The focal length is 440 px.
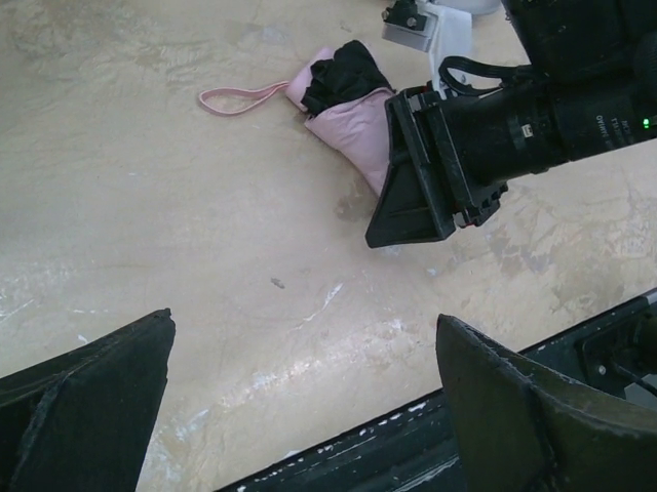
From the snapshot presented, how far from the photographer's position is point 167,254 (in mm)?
334

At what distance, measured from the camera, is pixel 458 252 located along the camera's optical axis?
16.94 inches

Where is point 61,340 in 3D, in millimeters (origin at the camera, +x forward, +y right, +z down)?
(305, -187, 66)

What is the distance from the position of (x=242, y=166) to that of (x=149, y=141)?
7.2cm

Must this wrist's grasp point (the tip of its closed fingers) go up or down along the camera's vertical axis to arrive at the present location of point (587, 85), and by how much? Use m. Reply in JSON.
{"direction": "up", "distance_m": 0.108}

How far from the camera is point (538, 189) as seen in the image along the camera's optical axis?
47.2 centimetres

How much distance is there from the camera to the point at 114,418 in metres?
0.10

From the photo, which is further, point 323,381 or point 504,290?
point 504,290

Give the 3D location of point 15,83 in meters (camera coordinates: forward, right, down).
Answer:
(0.304, -0.217, -0.113)

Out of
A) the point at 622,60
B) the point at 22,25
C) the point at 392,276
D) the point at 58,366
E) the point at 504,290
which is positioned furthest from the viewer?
the point at 504,290

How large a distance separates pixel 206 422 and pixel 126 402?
0.25 metres

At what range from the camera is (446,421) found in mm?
411

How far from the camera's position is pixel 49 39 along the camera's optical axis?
313mm

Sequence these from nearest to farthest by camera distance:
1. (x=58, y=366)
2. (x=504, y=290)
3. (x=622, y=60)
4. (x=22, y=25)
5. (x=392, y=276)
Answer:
(x=58, y=366) → (x=622, y=60) → (x=22, y=25) → (x=392, y=276) → (x=504, y=290)

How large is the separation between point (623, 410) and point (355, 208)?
326 millimetres

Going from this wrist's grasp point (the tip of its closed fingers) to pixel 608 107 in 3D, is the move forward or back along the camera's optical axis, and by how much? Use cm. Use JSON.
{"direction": "forward", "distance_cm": 7.4}

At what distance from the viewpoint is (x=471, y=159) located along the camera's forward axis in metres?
0.27

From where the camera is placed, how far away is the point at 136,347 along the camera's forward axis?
11.5 centimetres

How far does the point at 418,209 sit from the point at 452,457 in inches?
9.99

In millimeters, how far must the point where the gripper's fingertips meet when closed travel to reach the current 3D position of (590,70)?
189

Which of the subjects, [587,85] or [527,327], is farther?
[527,327]

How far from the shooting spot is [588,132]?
233 millimetres

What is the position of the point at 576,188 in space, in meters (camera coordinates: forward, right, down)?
(0.494, 0.279, -0.065)

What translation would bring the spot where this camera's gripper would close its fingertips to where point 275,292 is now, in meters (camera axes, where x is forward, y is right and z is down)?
(0.214, -0.036, 0.013)

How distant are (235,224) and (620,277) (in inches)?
17.69

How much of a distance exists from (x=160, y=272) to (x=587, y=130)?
29.3cm
